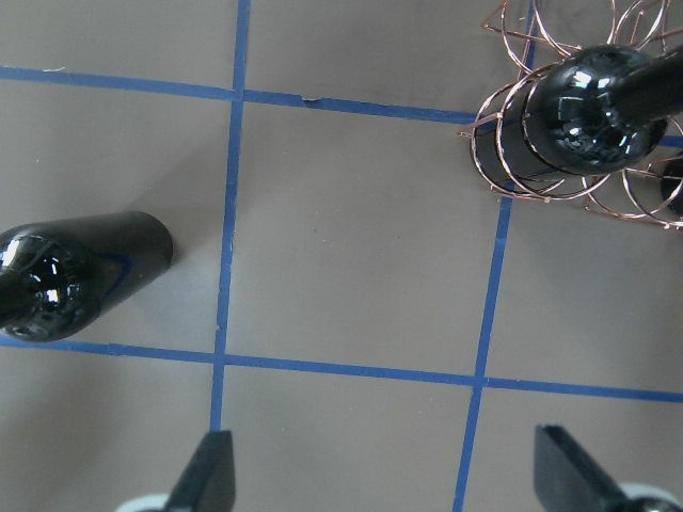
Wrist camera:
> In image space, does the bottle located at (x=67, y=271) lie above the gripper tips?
Yes
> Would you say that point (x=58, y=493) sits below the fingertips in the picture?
Yes
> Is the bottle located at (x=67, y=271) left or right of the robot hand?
Left
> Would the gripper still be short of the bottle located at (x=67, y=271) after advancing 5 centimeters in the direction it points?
Yes
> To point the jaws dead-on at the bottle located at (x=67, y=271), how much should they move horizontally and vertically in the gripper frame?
17.1 centimeters left / 3.8 centimeters up
